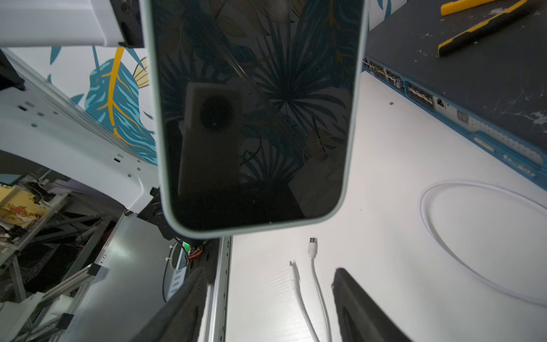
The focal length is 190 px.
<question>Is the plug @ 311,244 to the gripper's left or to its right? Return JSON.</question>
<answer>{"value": "right"}</answer>
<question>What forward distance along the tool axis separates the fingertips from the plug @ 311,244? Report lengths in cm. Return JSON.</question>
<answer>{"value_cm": 13.7}</answer>
